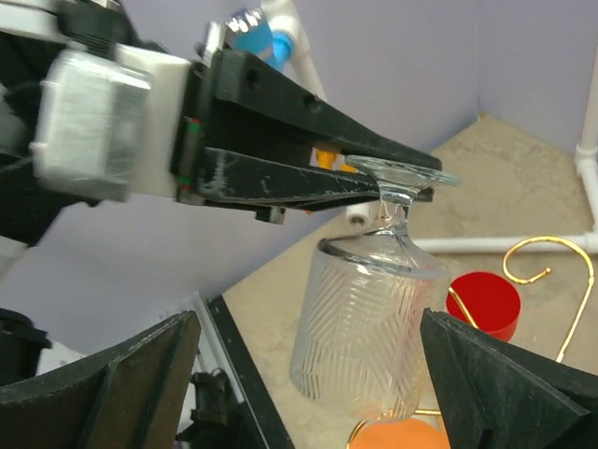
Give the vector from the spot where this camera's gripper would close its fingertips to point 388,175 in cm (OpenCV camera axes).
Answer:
(4.1, -5.3, 5.5)

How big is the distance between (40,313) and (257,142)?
2.307 ft

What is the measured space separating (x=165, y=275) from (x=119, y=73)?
27.93 inches

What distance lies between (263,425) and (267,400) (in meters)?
0.037

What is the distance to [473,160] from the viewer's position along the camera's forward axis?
81.6 centimetres

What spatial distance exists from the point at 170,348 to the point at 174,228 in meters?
0.650

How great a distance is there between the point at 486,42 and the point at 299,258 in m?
0.562

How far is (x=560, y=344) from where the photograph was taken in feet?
1.806

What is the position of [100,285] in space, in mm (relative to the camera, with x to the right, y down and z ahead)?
(-356, 110, 738)

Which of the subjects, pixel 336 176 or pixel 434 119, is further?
pixel 434 119

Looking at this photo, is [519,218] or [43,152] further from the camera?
[519,218]

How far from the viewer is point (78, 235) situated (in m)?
0.665

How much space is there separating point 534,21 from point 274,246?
62.5 centimetres

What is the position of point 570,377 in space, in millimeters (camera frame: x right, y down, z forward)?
(50, 28, 72)

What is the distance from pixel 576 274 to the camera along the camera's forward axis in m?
0.602

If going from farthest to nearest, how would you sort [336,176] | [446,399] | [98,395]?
[336,176] → [446,399] → [98,395]

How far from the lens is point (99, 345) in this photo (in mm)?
816

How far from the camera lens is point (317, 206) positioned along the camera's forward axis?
244 millimetres

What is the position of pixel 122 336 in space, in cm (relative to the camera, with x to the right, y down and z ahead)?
(-35.6, 22.6, 83.0)

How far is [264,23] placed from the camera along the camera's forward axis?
374 mm

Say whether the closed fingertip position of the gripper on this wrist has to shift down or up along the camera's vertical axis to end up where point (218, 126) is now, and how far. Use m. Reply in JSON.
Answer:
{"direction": "up", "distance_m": 0.070}

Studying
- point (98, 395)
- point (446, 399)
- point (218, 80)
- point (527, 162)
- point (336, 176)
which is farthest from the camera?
point (527, 162)

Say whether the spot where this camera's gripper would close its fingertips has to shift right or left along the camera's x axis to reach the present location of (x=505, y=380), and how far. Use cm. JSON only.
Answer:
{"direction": "right", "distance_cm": 3.8}

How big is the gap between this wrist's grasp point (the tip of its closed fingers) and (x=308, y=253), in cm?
66.9

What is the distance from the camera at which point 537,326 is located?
0.576 metres

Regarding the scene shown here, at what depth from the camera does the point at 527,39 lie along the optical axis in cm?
69.2

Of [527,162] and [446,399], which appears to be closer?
[446,399]
